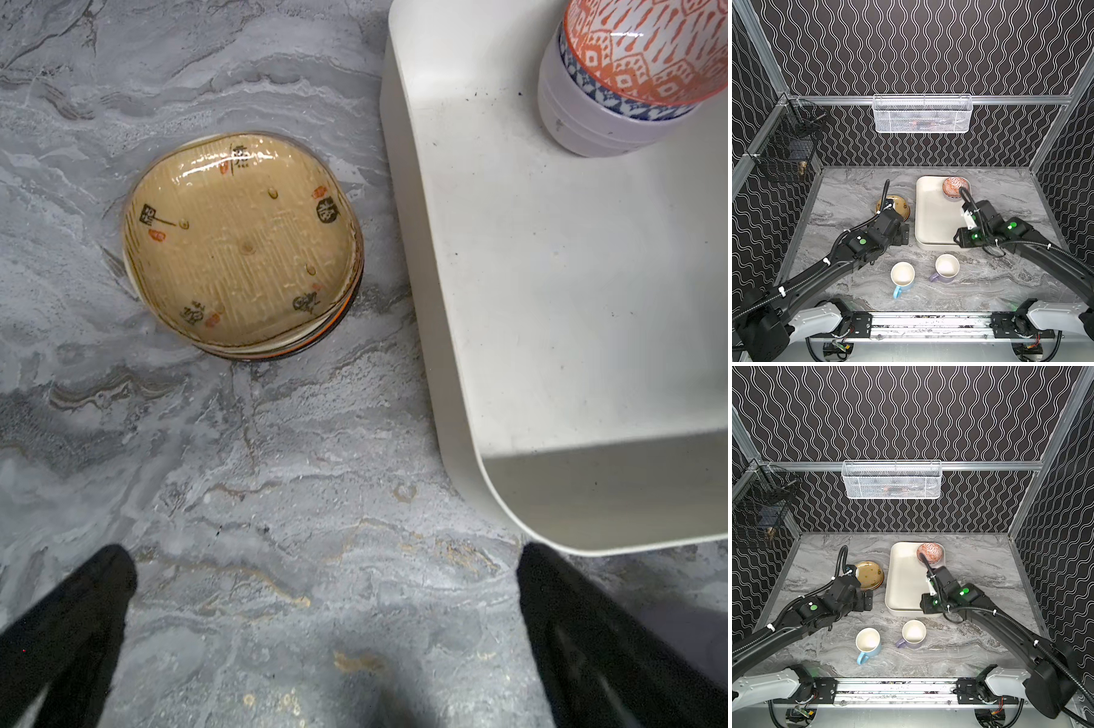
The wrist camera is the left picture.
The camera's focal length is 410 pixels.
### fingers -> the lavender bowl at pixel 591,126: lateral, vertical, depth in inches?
Right 7.7 inches, up 3.4 inches and forward 10.4 inches.

